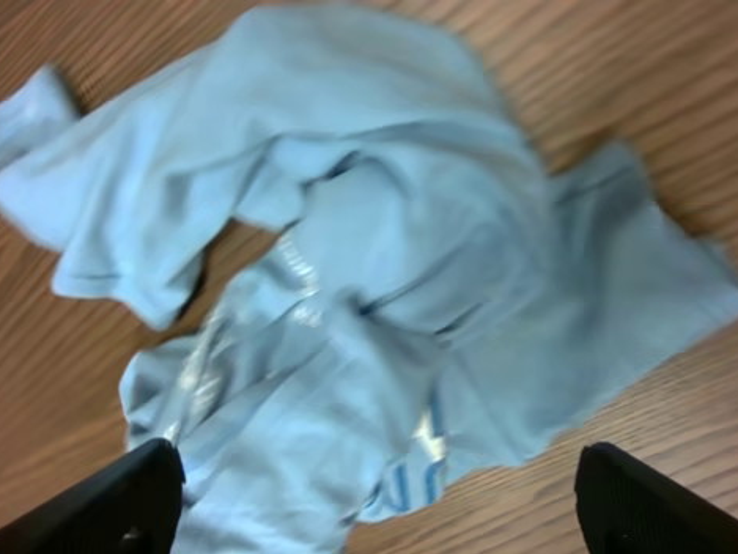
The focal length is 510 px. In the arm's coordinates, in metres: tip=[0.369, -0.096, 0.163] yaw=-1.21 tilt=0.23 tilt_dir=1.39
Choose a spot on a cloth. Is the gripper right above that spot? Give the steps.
Cloth: at (471, 290)
Spot straight below the gripper: (443, 265)
Error right in the picture ≈ 0.013 m
Error up in the picture ≈ -0.013 m
Picture right, in the arm's axes = (cos(yaw), sin(yaw)) = (cos(-1.21), sin(-1.21)) = (0.353, -0.936)
Picture up, in the arm's axes = (-sin(yaw), cos(yaw)) = (0.936, 0.353)
Move = error right × picture right + error up × picture up = 0.013 × (0.353, -0.936) + (-0.013) × (0.936, 0.353) = (-0.008, -0.017) m
Goal = tip + move = (0.369, -0.096) + (-0.008, -0.017) = (0.361, -0.113) m
Length of the move = √((-0.008)² + (-0.017)²) = 0.019 m
Lined up (within 0.02 m)? 0.019 < 0.02, so yes
